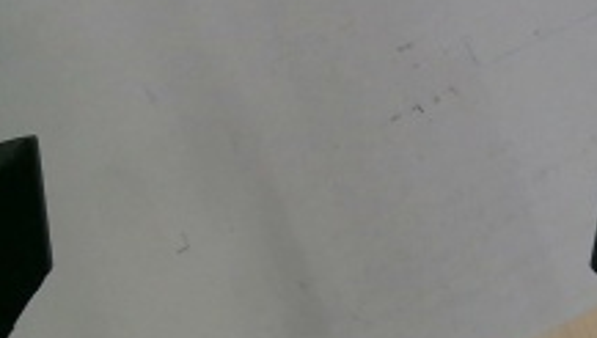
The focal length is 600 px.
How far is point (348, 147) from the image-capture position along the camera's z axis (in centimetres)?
26.2

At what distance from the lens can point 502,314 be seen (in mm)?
276

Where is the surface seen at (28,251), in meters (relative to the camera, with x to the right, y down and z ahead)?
(-0.040, 0.012, 0.088)

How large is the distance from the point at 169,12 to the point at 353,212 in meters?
0.12

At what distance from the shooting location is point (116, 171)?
247 mm

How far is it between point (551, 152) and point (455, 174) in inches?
1.84

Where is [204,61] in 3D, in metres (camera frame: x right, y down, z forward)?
(-0.040, -0.046, 0.251)

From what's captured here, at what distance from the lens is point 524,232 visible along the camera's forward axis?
0.28m

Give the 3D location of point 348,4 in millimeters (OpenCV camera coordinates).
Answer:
(22, -72, 259)

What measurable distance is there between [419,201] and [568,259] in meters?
0.07

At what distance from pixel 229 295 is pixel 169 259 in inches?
1.17

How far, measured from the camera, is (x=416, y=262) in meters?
0.27

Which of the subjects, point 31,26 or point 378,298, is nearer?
point 31,26

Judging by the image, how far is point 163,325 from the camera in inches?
9.98

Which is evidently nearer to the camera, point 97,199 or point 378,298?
point 97,199

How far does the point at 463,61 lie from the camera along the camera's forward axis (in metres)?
0.27

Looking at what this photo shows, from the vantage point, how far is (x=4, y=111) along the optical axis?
0.24 m

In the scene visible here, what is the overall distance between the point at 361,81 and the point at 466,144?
5.5cm

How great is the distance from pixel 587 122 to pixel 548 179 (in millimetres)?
32

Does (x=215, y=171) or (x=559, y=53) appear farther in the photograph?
(x=559, y=53)

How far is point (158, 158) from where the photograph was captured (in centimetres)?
25.0
